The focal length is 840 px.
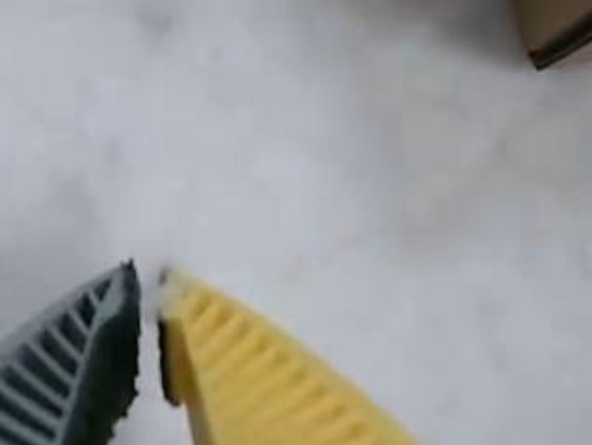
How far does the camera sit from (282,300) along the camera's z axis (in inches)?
5.56

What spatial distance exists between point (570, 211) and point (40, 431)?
0.094m

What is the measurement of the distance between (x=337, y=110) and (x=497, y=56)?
0.028 metres

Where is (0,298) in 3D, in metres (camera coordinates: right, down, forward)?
(-0.049, 0.013, 0.137)

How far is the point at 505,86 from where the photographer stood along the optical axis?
147 mm

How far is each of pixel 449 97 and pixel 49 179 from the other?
0.070 meters

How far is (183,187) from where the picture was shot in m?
0.141

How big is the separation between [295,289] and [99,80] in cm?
4.9

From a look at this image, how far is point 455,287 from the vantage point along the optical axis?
0.472ft

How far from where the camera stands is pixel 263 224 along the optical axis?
14.2 centimetres

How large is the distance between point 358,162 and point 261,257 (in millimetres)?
23

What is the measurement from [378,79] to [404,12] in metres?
0.013

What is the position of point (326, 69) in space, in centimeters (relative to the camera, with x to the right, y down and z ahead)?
(0.5, -2.6, 14.4)

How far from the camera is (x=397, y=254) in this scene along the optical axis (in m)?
0.143

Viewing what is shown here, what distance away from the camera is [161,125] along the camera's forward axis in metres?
0.141

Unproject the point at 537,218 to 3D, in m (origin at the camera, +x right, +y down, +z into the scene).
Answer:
(0.040, -0.001, 0.146)

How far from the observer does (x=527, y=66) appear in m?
0.148

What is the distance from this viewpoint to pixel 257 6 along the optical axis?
0.472 ft
